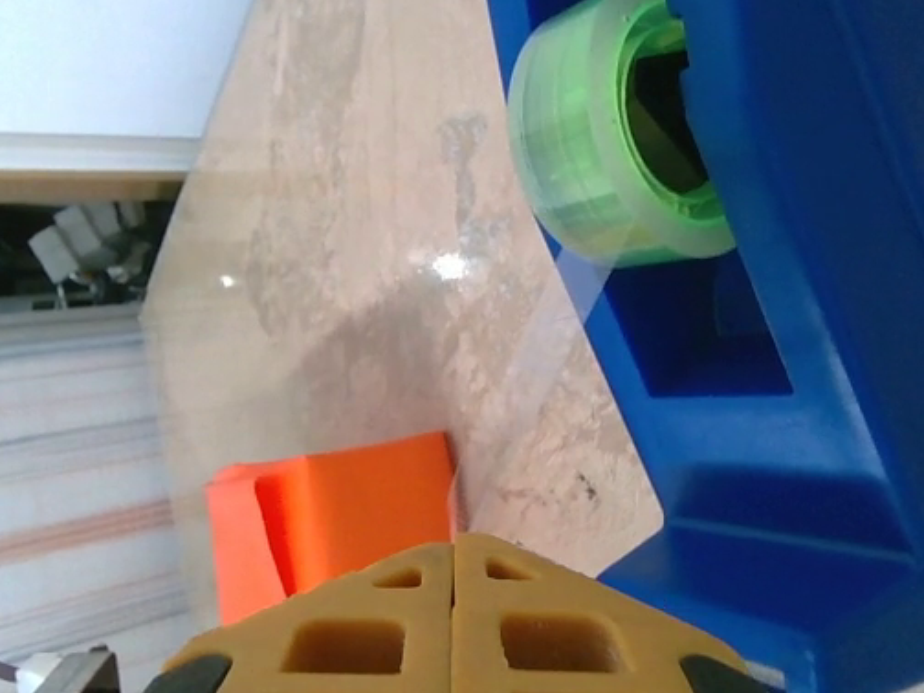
[request] In which direction, leftward or rightward from the camera, would a sideways sweep of the green roll bring it into contact with the blue dispenser?
[reply] Rightward
[request] To have a horizontal scan of the image reach the green roll only after the blue dispenser, should it begin at the left or right edge?
[reply] Right
[request] With a gradient filter shading the upper part of the frame, which of the blue dispenser or the green roll receives heavier shading?
[reply] The green roll
